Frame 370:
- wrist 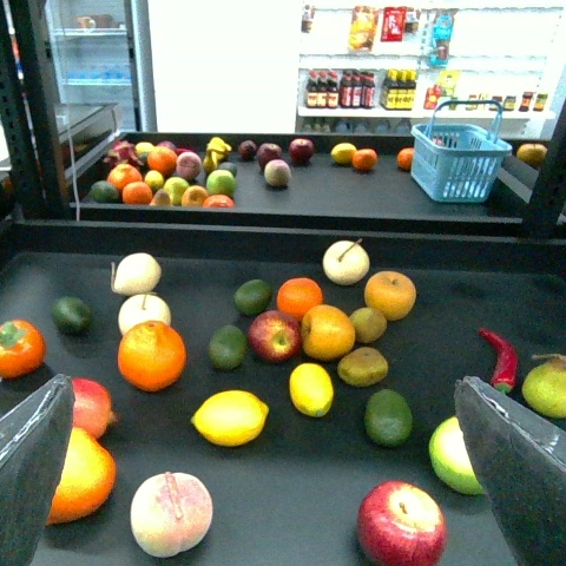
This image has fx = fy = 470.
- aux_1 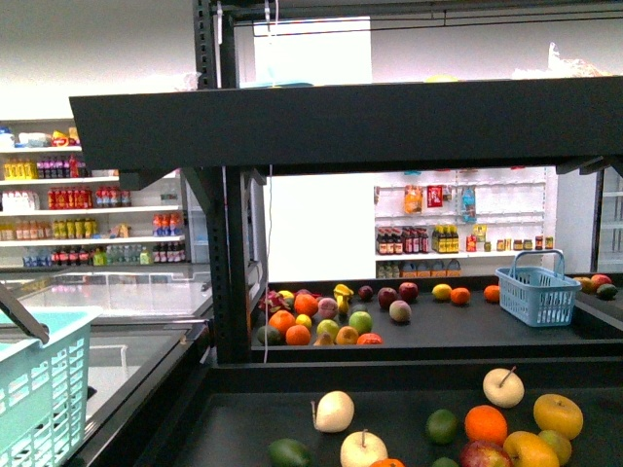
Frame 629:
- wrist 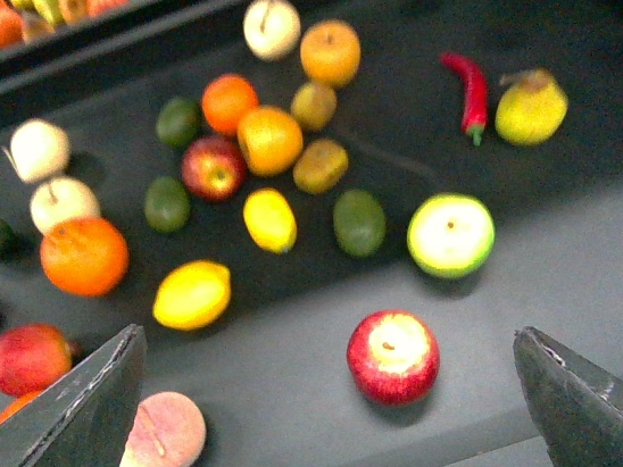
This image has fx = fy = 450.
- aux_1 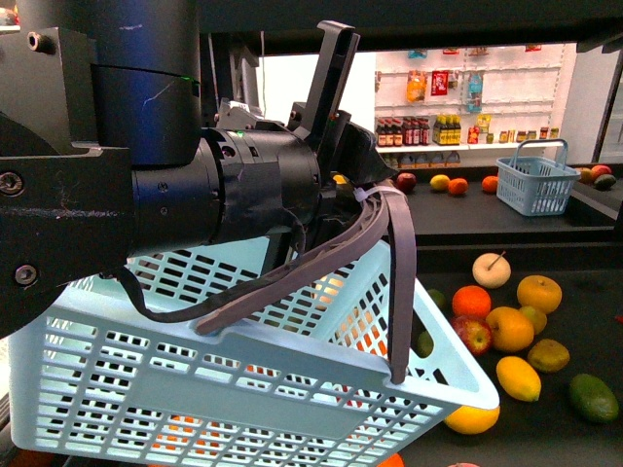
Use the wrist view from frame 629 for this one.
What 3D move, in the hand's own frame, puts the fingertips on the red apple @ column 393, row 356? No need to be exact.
3 inches to the right, 9 inches down, 9 inches forward.
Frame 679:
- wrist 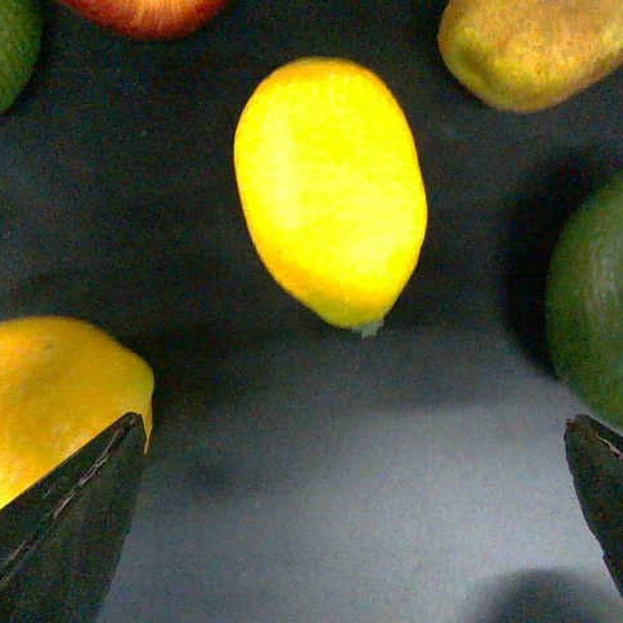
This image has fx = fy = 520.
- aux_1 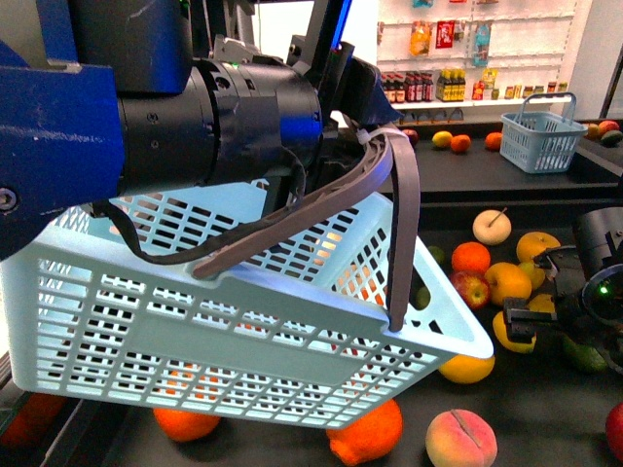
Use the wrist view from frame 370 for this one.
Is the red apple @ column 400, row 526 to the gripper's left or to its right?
Right.
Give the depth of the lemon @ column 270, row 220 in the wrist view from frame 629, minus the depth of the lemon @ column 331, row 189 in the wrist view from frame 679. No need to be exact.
16 inches.
